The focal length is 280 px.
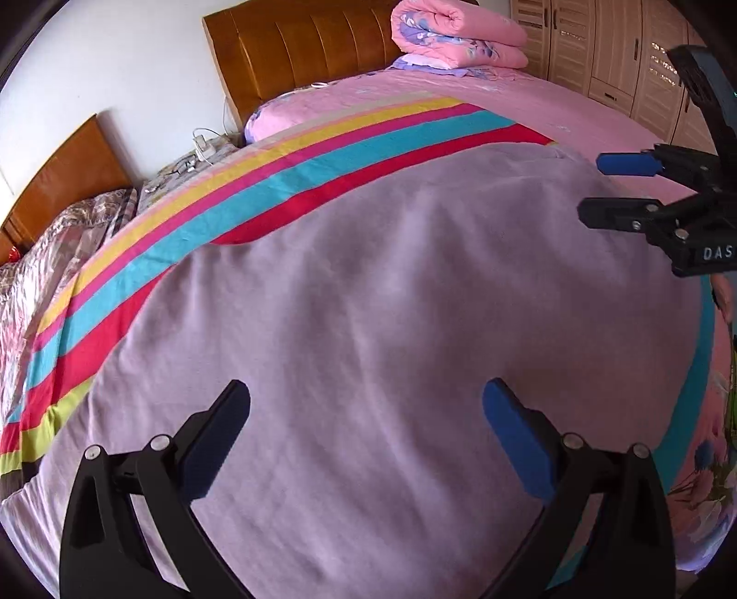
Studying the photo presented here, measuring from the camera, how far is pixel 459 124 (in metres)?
0.299

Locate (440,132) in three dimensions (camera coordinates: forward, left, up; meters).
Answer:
(0.286, -0.087, 0.203)

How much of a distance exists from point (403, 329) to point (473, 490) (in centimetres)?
8.1

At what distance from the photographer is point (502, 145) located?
21.7cm

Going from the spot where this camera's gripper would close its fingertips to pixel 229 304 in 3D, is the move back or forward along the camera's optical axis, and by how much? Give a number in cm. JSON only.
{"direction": "forward", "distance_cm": 2.5}

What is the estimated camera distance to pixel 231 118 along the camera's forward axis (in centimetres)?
106.4

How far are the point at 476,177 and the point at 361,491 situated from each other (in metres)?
0.212

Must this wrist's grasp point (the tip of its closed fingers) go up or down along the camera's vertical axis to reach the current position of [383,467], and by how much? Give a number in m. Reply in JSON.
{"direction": "down", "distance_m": 0.033}

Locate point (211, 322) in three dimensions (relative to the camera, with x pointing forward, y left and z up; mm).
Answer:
(150, 92, -12)

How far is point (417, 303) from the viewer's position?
13.9 cm

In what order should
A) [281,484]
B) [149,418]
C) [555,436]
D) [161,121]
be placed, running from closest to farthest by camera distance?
[555,436], [281,484], [149,418], [161,121]

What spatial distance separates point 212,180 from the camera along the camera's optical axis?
0.952 ft

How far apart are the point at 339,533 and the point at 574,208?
23.5cm

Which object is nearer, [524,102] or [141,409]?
[141,409]

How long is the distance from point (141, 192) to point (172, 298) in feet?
4.116

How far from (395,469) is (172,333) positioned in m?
0.151

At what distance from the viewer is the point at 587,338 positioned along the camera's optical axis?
0.390ft

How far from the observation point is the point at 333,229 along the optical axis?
6.88 inches

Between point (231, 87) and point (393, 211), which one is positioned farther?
point (231, 87)

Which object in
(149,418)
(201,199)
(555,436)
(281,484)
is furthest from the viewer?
(201,199)

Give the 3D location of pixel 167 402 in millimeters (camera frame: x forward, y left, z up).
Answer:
(134, 122, -60)

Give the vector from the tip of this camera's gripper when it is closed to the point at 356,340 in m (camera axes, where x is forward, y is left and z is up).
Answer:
(0.005, 0.005, 0.017)

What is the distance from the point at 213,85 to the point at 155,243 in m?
1.263

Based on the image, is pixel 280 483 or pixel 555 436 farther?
pixel 280 483

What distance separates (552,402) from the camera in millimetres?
106

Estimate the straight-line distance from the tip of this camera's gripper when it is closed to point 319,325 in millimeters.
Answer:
35

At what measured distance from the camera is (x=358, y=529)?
9.0cm
